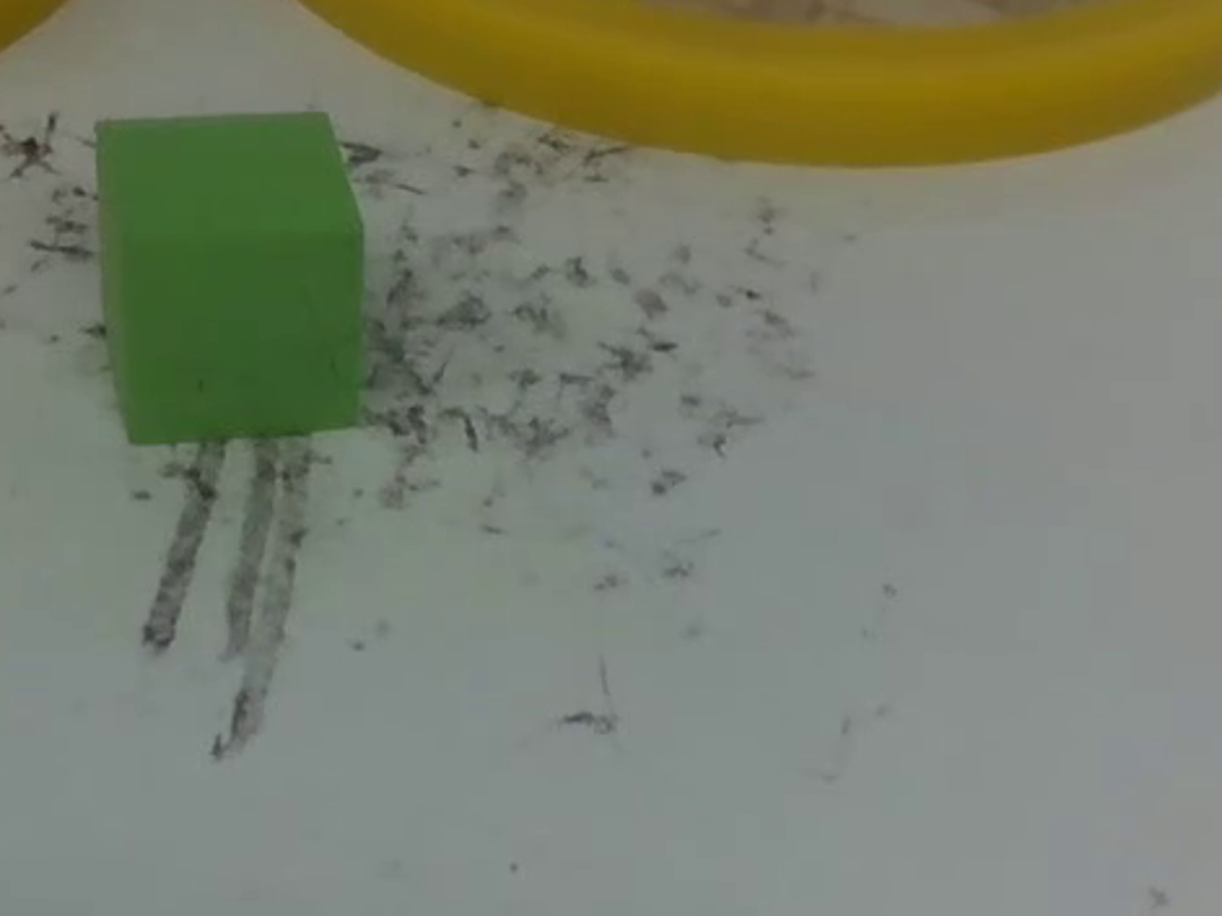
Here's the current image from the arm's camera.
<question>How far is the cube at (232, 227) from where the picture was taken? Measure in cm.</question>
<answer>The cube at (232, 227) sits about 32.5 cm away.</answer>
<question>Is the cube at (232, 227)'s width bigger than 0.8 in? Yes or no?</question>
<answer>yes</answer>
